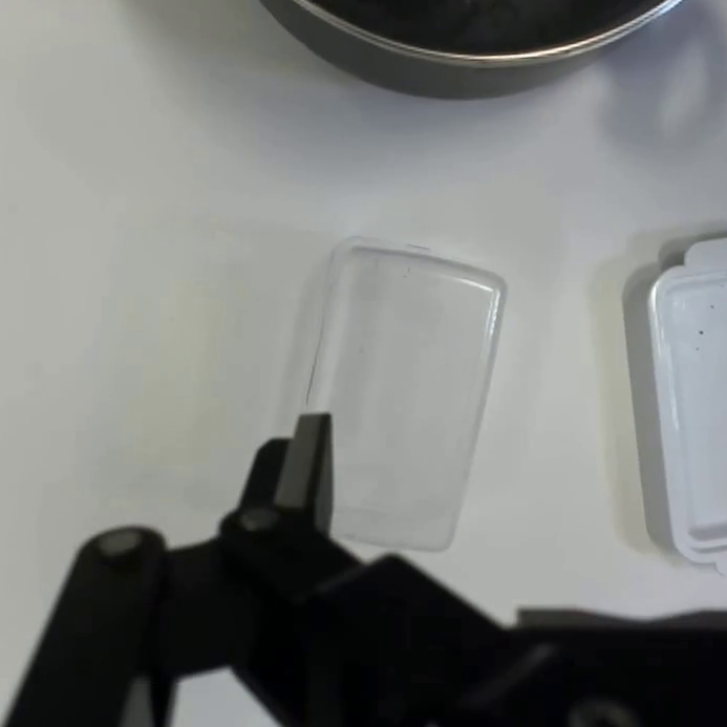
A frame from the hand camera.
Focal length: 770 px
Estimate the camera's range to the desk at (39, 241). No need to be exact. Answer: It's 40 centimetres away.
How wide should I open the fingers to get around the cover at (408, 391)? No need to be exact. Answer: Maybe 10 centimetres.
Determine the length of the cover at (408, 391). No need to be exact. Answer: 16 centimetres.
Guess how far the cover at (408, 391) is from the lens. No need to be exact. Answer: About 42 centimetres.
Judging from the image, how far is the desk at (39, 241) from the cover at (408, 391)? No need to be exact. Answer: Estimated: 21 centimetres.
